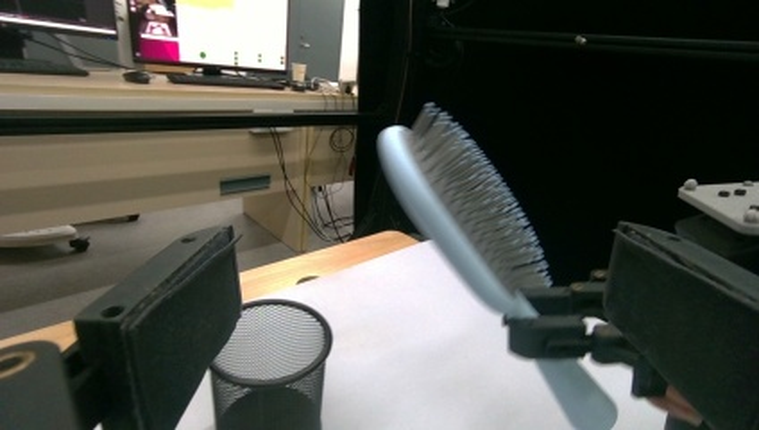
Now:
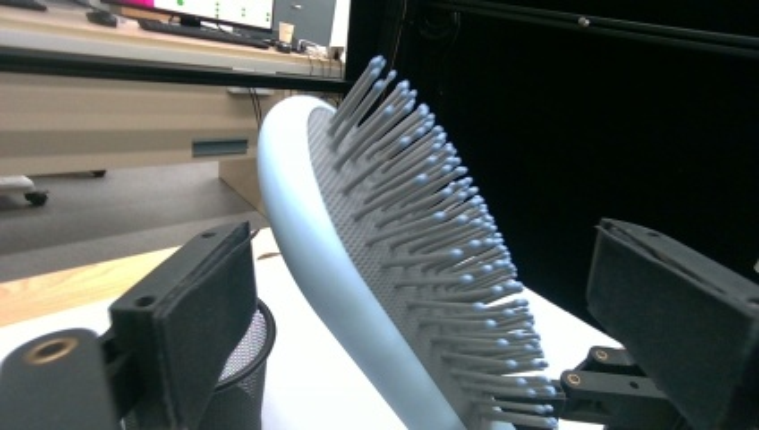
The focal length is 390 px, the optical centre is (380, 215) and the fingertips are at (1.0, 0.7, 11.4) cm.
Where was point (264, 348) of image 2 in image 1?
[322, 352]
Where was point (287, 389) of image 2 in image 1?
[350, 391]
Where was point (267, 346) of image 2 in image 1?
[325, 351]
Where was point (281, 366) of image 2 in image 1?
[342, 369]
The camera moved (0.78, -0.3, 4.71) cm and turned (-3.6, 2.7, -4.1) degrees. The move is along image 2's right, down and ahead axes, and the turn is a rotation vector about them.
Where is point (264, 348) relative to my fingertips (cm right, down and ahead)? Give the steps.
In image 1: (322, 352)
Lens distortion: small
Corrected for the turn = (322, 352) rotated by (3.6, -2.7, 4.1) degrees = (296, 321)
Shift in x = 296 - 264 = 32 px
Pixels from centre = 296 - 380 = -84 px
Depth = (focal length * move right - pixels from centre * move ahead) / shift = (390 * 0.78 - (-84) * 4.71) / 32 = (304.2 - (-395.64)) / 32 = 699.84 / 32 = 21.9 cm
Right of the camera = (x - centre x) * depth / focal length = (264 - 380) * 21.9 / 390 = -6.5 cm
Down from the camera = (y - centre y) * depth / focal length = (348 - 215) * 21.9 / 390 = 7.5 cm
From the fingertips = (right, down, depth) - fingertips = (-6.5, 7.5, 21.9) - (1.0, 0.7, 11.4) = (-7.5, 6.8, 10.5) cm
Between the fingers? no
